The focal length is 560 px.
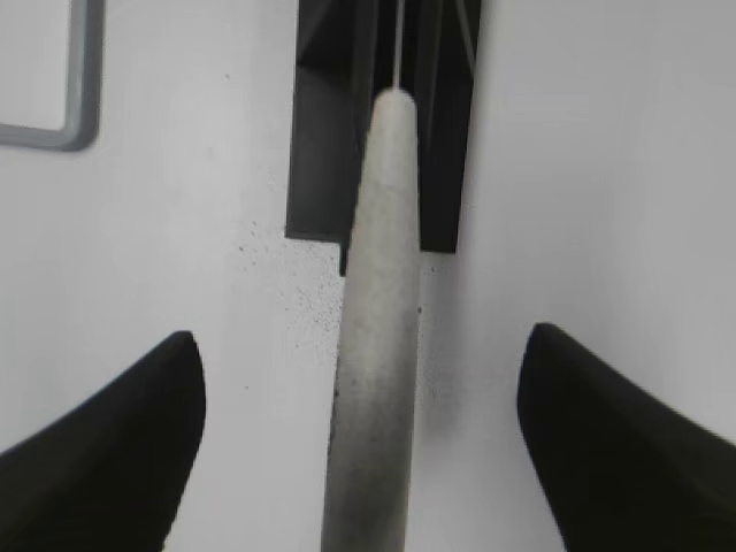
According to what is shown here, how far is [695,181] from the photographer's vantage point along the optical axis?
26.1cm

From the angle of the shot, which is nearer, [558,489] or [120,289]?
[558,489]

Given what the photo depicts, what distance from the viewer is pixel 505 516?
279 millimetres

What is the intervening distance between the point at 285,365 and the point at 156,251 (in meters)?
0.080

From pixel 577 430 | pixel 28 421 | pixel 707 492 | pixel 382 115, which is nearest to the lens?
pixel 707 492

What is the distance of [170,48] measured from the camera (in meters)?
0.250

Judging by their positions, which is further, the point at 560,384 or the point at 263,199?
the point at 263,199

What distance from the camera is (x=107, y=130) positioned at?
25.4 centimetres

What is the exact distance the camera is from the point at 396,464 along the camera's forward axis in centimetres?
12.3

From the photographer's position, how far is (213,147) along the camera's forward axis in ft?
0.840

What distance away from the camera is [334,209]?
25.6 centimetres

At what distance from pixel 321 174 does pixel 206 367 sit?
0.106 metres

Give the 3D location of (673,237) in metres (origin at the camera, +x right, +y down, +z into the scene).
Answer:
(0.140, -0.008, 0.264)

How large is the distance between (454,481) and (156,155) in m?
0.208

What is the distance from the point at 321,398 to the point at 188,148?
0.432 ft

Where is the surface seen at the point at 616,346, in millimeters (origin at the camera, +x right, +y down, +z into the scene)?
(117, 44, 270)

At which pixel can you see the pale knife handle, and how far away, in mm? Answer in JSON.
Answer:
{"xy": [375, 345], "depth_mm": 121}

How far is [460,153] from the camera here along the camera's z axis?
25.4cm
